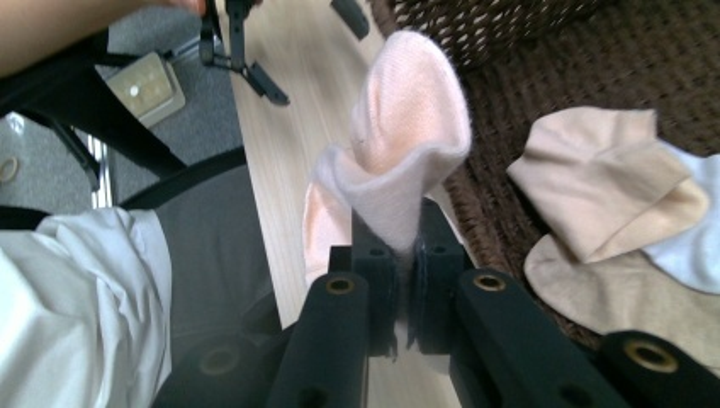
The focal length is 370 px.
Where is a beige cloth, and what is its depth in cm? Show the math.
Location: (615, 196)
Endpoints: (561, 111), (644, 243)
Size in the image = √((644 - 561)² + (243 - 111)²) = 156 px
Actual size ≈ 10.6 cm
Depth = focal length · actual size / size in the image = 370 · 10.6 / 156 = 25.1 cm
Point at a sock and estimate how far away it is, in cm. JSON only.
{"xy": [686, 255], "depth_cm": 22.1}
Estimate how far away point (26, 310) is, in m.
0.30
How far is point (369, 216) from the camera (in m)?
0.09
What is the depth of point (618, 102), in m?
0.27
